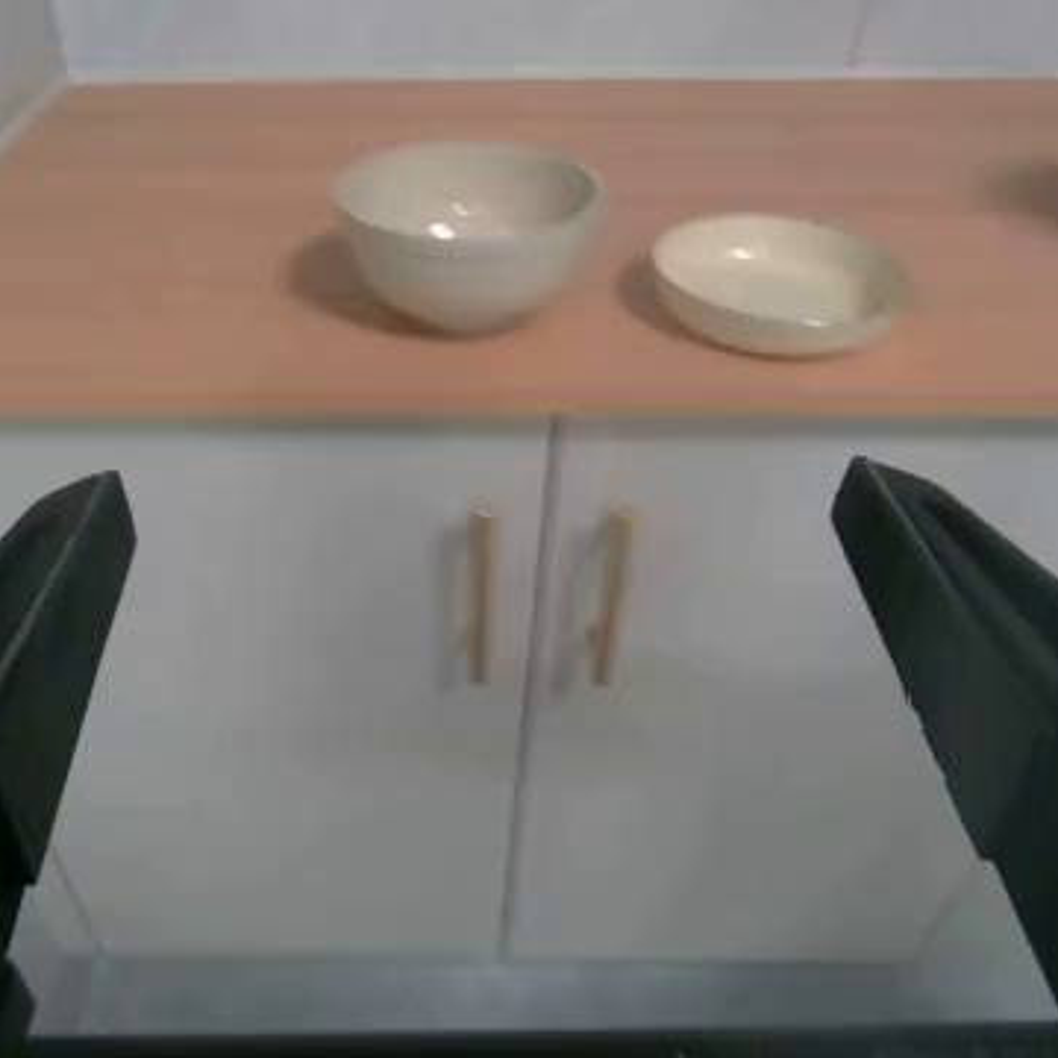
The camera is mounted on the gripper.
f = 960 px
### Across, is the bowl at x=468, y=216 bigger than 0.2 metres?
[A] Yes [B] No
B

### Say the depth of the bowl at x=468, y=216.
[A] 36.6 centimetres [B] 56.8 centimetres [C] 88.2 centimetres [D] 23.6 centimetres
B

